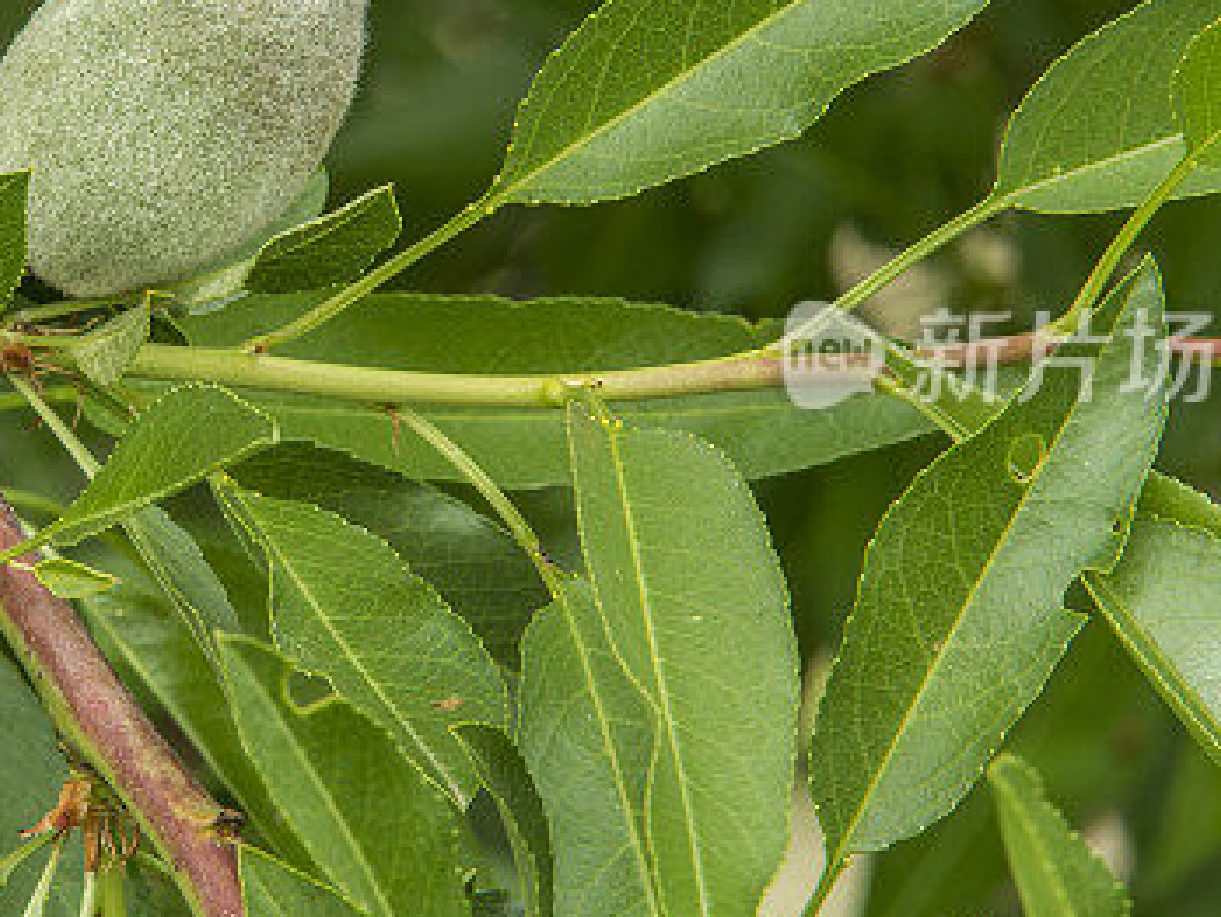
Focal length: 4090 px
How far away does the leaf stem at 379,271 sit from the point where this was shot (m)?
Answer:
Somewhere near 0.341m.
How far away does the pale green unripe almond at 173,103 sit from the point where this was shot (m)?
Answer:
Somewhere near 0.340m.
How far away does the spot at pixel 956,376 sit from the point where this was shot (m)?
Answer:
Somewhere near 0.338m.
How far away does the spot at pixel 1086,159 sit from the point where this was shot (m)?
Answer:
Somewhere near 0.341m.
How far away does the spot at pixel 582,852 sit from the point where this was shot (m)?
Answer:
Somewhere near 0.323m.
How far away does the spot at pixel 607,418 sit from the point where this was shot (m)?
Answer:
Somewhere near 0.330m.
